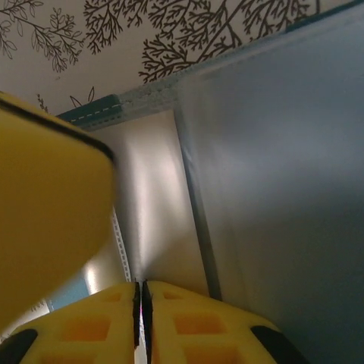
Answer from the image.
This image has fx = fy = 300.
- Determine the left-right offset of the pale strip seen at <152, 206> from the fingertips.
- 3 millimeters to the right
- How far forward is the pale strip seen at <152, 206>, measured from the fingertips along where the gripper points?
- 6 millimeters
